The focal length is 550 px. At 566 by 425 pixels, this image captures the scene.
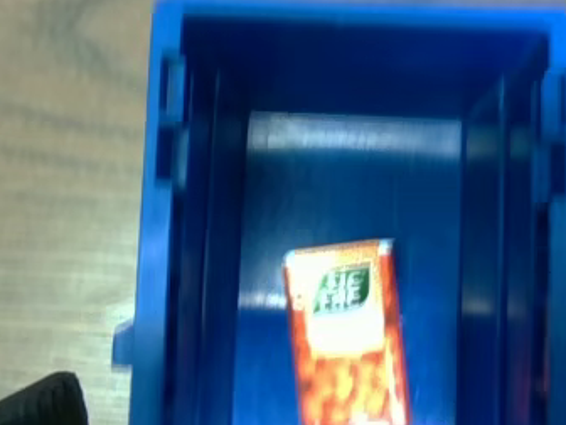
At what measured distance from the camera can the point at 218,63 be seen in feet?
0.511

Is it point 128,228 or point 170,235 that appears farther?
point 128,228

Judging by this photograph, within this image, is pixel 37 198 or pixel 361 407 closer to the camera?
pixel 361 407

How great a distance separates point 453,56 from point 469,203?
6.3 cm

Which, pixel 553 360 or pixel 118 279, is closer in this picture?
pixel 553 360

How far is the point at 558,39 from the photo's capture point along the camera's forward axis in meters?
0.117

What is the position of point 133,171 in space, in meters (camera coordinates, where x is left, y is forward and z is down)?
(0.056, 0.213, -0.016)

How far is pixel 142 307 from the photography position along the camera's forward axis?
0.123m

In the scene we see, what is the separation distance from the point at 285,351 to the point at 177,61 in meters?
0.111

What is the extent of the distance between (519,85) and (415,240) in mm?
74

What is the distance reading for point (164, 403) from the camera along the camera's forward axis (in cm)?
12.2

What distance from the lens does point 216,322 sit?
16.8 centimetres

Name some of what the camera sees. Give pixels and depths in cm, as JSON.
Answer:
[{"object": "orange box", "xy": [347, 339], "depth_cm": 17.1}]

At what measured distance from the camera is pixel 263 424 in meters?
0.193

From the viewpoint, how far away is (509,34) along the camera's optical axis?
0.122 metres

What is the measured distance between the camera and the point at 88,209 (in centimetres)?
21.4

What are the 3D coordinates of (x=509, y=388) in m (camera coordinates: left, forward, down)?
(-0.059, 0.136, 0.046)

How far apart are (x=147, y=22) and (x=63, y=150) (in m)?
0.059
